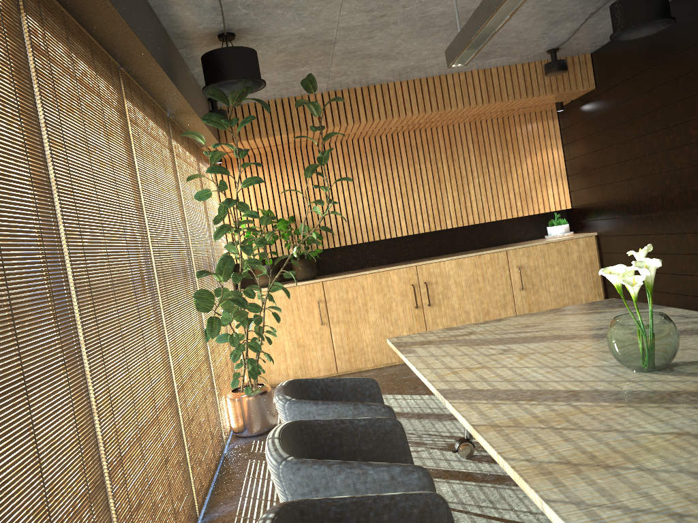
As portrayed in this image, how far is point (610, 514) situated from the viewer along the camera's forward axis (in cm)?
152

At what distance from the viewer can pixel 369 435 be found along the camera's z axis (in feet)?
9.46

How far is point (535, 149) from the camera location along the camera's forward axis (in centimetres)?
861

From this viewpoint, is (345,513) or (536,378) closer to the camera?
(345,513)

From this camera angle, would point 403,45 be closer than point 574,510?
No

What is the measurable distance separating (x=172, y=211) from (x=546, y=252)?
5106 mm

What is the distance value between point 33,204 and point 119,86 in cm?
182

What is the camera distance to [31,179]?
230 cm

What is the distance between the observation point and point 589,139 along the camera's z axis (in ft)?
25.7

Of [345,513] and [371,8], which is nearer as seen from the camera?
[345,513]

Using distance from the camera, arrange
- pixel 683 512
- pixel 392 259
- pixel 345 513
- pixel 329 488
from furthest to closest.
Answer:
1. pixel 392 259
2. pixel 329 488
3. pixel 345 513
4. pixel 683 512

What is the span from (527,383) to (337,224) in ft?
19.0

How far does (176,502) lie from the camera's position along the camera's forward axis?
355 cm

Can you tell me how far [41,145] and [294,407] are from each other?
1726 mm

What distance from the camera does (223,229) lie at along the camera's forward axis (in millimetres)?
5245

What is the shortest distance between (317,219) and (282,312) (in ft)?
5.05

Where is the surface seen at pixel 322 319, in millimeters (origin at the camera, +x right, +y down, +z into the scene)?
(-346, 750, 7776)

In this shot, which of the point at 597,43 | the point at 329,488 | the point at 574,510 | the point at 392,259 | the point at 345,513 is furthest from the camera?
the point at 392,259

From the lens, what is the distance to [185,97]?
16.2 ft

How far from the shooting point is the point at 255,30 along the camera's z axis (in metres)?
4.85

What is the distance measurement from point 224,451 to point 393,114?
4.25 metres

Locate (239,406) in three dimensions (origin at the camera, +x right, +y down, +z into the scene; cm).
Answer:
(-104, 138, 573)

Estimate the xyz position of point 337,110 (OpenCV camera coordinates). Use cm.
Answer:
(-14, -180, 720)
